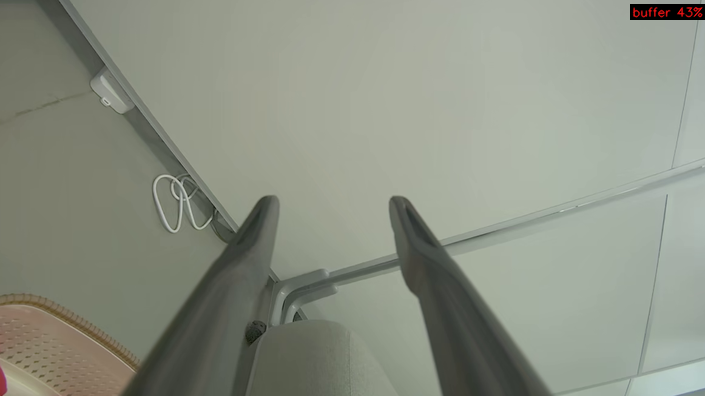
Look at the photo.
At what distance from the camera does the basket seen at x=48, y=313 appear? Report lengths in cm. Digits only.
31.8
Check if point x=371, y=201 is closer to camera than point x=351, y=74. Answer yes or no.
No.
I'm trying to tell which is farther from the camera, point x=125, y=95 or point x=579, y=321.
point x=579, y=321
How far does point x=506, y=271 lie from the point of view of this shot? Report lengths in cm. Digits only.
97.2
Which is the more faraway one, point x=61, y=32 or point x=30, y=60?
point x=61, y=32
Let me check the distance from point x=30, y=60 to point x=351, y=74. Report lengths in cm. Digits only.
62.1
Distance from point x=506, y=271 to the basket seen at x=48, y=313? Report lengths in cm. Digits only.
107.2
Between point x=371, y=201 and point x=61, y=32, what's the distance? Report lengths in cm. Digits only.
81.0
